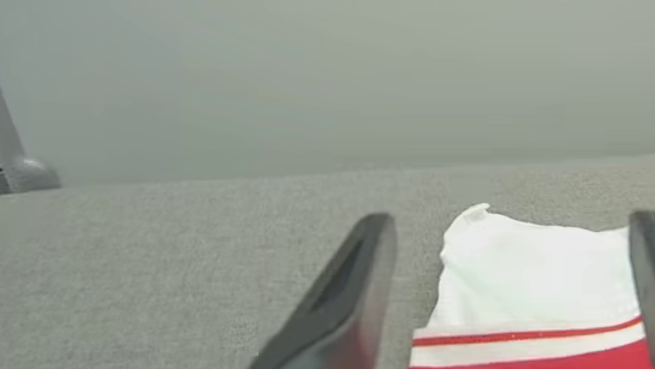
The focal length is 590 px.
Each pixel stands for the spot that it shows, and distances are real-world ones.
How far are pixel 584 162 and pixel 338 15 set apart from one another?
23.9cm

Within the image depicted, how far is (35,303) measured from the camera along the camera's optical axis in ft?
1.024

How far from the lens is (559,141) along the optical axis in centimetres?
55.7

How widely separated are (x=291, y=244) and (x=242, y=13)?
0.808 feet

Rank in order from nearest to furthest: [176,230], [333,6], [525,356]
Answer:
[525,356] → [176,230] → [333,6]

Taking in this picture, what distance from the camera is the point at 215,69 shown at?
0.531m

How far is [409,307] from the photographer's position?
276 mm

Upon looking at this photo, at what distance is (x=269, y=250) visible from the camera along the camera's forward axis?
327 mm

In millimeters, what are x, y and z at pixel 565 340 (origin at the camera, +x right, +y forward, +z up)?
(98, 231, -66)

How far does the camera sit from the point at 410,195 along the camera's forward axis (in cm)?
36.3

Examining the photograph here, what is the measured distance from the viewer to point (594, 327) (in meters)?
0.236

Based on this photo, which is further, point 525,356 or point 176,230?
point 176,230

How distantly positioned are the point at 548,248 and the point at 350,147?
0.308 m

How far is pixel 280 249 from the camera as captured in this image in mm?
326

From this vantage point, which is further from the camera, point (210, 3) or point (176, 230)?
point (210, 3)

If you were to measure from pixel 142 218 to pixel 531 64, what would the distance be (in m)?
0.346

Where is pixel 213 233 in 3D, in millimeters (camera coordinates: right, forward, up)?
(-59, 346, -27)

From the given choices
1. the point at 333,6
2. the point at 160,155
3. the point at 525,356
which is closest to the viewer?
the point at 525,356

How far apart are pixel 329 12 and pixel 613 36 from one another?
0.254 m

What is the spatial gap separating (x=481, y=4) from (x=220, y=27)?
214mm

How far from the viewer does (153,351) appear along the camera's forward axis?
0.275 meters

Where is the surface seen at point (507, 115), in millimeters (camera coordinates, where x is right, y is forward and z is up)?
(170, 544, 67)
